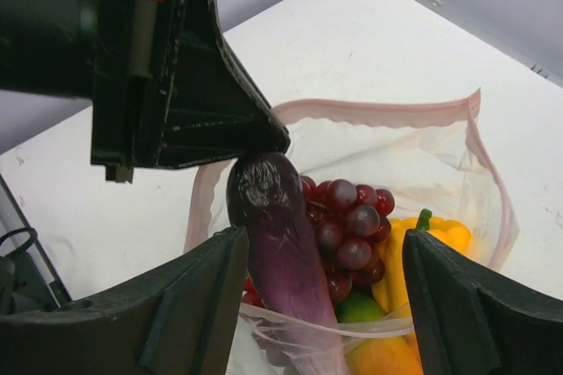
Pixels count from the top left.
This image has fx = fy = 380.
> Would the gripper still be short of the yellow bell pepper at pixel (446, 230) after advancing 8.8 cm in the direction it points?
no
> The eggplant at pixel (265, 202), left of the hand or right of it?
For the eggplant at pixel (265, 202), it's left.
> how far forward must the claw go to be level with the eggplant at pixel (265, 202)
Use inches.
About 1.3 in.
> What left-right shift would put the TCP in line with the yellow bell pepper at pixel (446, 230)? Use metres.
Close to 0.085 m to the right.
